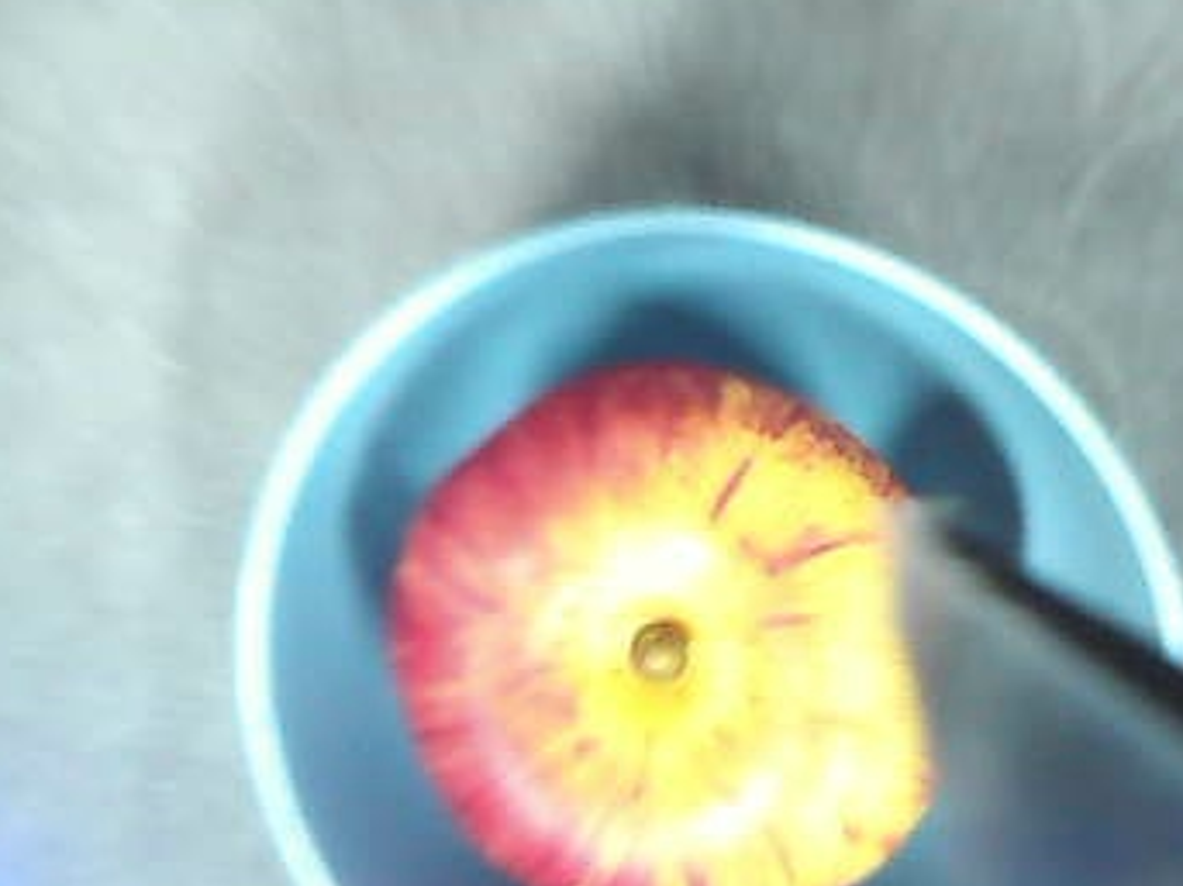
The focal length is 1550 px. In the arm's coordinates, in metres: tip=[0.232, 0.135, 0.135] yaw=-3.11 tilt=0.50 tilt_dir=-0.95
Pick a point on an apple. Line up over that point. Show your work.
Apple: at (646, 632)
Spot straight below the gripper: (567, 475)
Offset right in the picture ~ 0.009 m
Offset up in the picture ~ -0.019 m
Picture right, in the arm's axes = (cos(yaw), sin(yaw)) = (cos(-3.11), sin(-3.11)) = (-1.000, -0.032)
Picture up, in the arm's axes = (-sin(yaw), cos(yaw)) = (0.032, -1.000)
Move = offset right * picture right + offset up * picture up = 0.009 * (-1.000, -0.032) + (-0.019) * (0.032, -1.000) = (-0.010, 0.019) m
Goal = tip + move = (0.232, 0.135) + (-0.010, 0.019) = (0.222, 0.154) m
Distance to move = sqrt((-0.010)**2 + 0.019**2) = 0.021 m
Lined up to begin with (within 0.02 m)? 0.021 >= 0.02, so no
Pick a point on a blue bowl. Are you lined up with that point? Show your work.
Blue bowl: at (791, 305)
Spot straight below the gripper: (567, 475)
Offset right in the picture ~ 0.025 m
Offset up in the picture ~ 0.021 m
Picture right, in the arm's axes = (cos(yaw), sin(yaw)) = (cos(-3.11), sin(-3.11)) = (-1.000, -0.032)
Picture up, in the arm's axes = (-sin(yaw), cos(yaw)) = (0.032, -1.000)
Move = offset right * picture right + offset up * picture up = 0.025 * (-1.000, -0.032) + 0.021 * (0.032, -1.000) = (-0.024, -0.022) m
Goal = tip + move = (0.232, 0.135) + (-0.024, -0.022) = (0.208, 0.113) m
Distance to move = sqrt((-0.024)**2 + (-0.022)**2) = 0.033 m
Lined up (within 0.02 m)? 0.033 >= 0.02, so no
